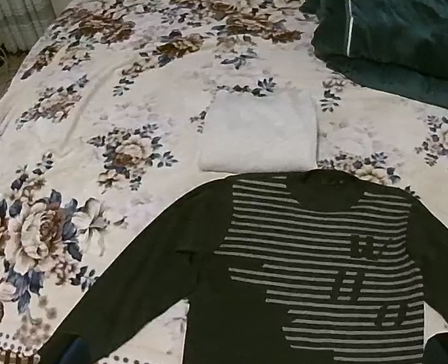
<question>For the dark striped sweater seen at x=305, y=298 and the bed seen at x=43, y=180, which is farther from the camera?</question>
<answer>bed</answer>
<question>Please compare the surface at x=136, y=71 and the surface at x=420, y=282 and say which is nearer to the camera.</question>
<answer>surface at x=420, y=282</answer>
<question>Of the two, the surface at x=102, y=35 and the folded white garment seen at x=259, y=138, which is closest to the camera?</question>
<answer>folded white garment seen at x=259, y=138</answer>
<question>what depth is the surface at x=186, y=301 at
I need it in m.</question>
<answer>0.704</answer>
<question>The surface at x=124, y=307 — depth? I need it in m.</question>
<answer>0.691</answer>
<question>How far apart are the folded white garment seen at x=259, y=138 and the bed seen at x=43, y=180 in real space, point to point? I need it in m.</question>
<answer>0.521</answer>
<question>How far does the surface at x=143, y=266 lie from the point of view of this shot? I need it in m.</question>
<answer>0.742</answer>
